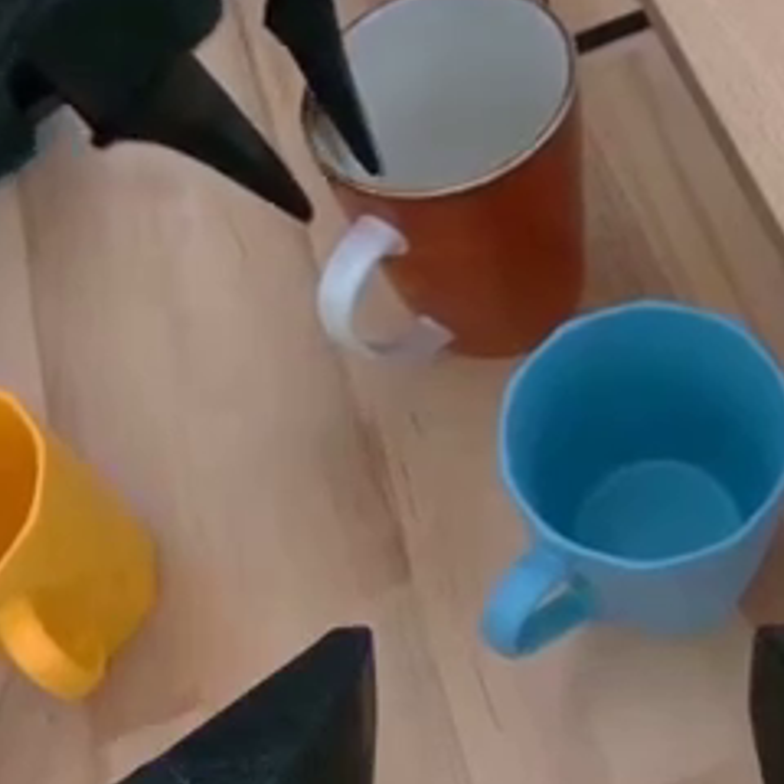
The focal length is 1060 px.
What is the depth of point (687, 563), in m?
0.300
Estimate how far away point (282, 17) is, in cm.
32.8
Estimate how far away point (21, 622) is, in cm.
34.7
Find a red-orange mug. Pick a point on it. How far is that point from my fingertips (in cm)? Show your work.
Where the fingertips would meet: at (575, 669), depth: about 10.9 cm
Red-orange mug: at (491, 217), depth: about 35.7 cm
Ahead = object depth - fingertip depth = 35.7 - 10.9 = 24.8 cm
Right of the fingertips: about -0.4 cm
Down from the fingertips: about -11.0 cm
Total distance = sqrt(ahead^2 + right^2 + down^2) = sqrt(24.8^2 + (-0.4)^2 + (-11.0)^2) = 27.1 cm
